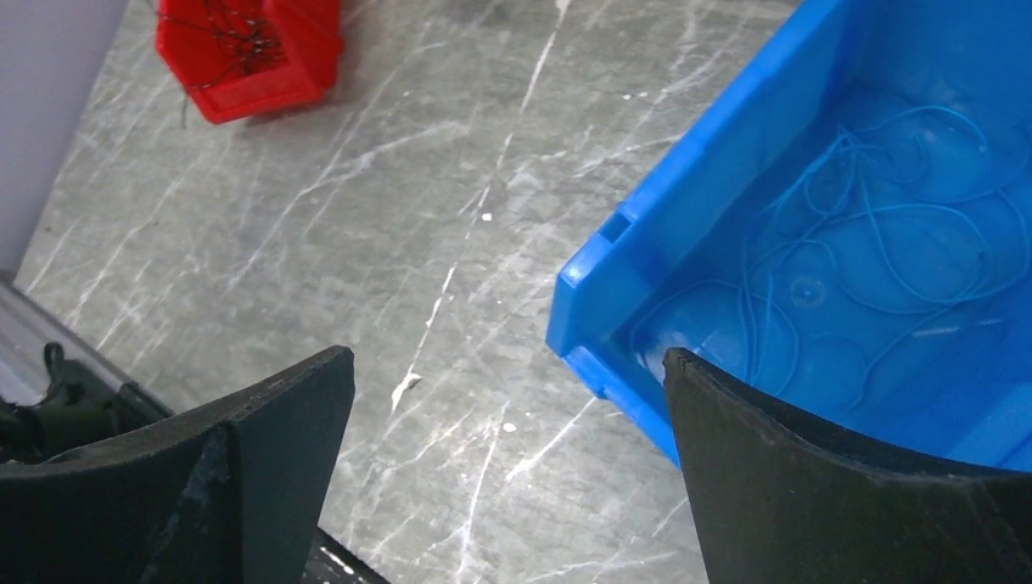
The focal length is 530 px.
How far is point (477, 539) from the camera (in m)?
0.338
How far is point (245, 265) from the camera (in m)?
0.446
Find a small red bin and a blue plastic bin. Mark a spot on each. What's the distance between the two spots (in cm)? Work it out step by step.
Small red bin: at (248, 51), depth ≈ 46.8 cm
Blue plastic bin: at (811, 252), depth ≈ 28.8 cm
Offset in the image plane ≈ 44.8 cm
Depth offset = 46.8 - 28.8 = 18.0 cm
Distance = √(offset in the image plane² + depth offset²) = √(44.8² + 18.0²) = 48.3 cm
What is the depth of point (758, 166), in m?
0.286
